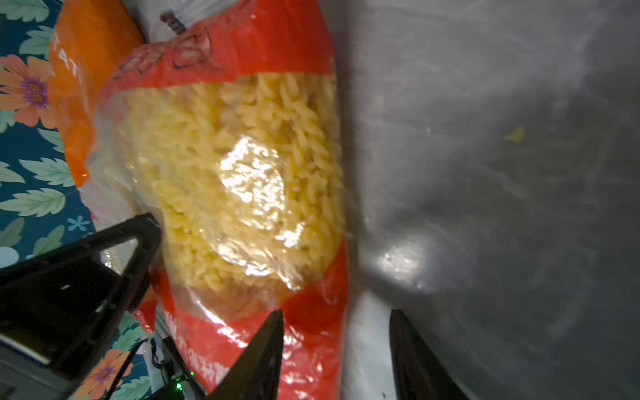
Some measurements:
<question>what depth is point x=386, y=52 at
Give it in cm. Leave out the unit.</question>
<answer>8.1</answer>
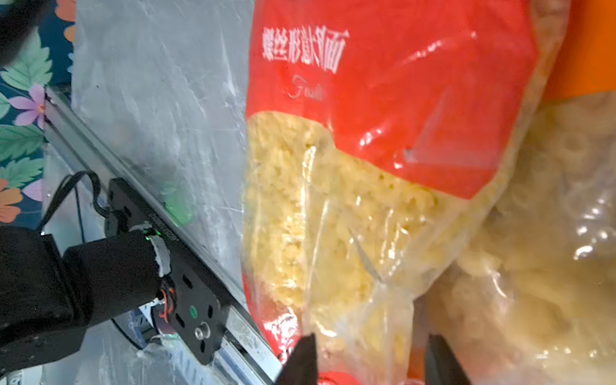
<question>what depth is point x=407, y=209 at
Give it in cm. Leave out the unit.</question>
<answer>10.4</answer>
